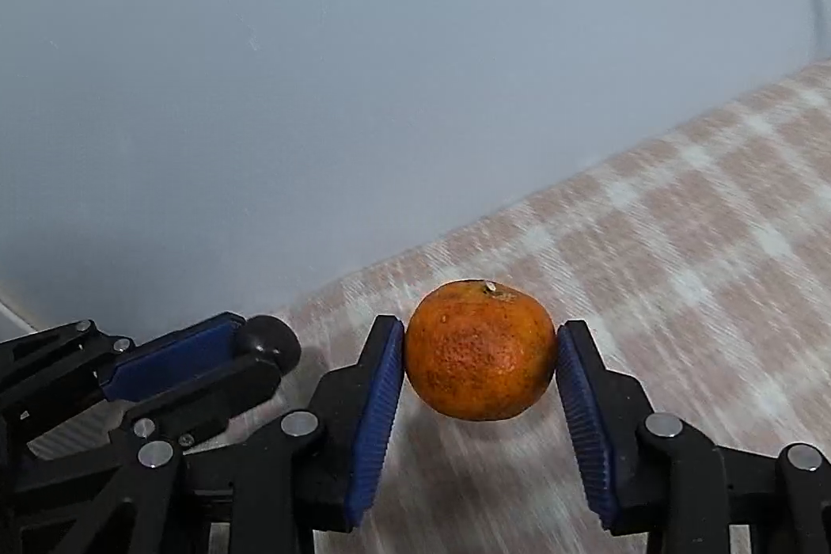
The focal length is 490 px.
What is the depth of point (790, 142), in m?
0.178
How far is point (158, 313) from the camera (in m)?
0.182
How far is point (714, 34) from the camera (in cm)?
17.8
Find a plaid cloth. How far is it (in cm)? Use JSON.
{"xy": [789, 263], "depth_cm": 14.7}
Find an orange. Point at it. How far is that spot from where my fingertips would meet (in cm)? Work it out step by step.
Where the fingertips would meet: at (479, 344), depth ≈ 12.9 cm
Orange: at (481, 346), depth ≈ 10.5 cm
Forward = object depth - fingertip depth = 10.5 - 12.9 = -2.4 cm
Right of the fingertips ≈ 0.0 cm
Down from the fingertips ≈ -0.6 cm
Total distance = √(forward² + right² + down²) = √((-2.4)² + 0.0² + (-0.6)²) = 2.5 cm
